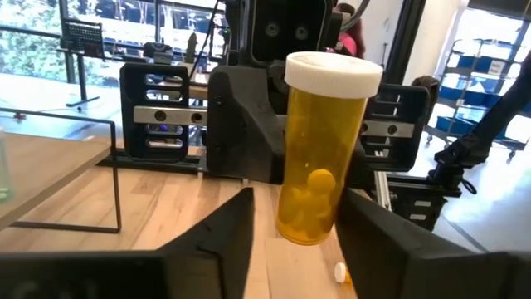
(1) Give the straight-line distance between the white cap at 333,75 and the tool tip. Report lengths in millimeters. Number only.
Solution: 55
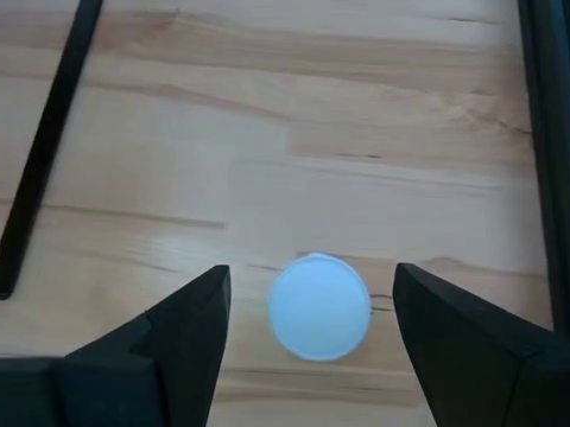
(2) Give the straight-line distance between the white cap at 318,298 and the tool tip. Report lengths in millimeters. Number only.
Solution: 12
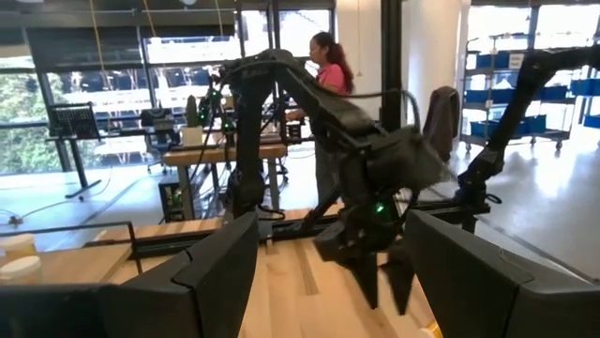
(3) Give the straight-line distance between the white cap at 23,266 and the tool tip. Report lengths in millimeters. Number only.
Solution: 323
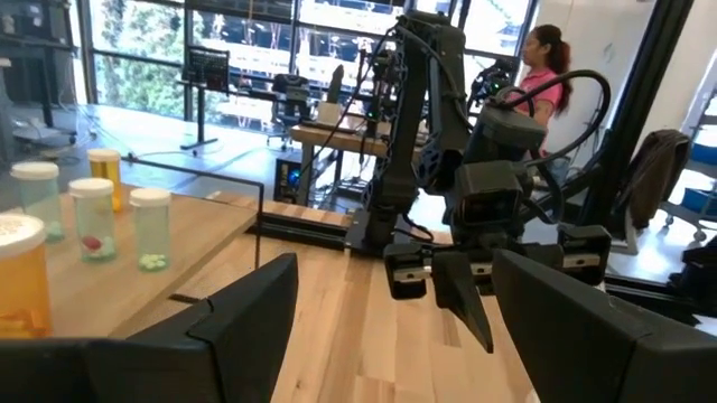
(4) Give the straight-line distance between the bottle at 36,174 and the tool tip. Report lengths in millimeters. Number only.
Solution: 312
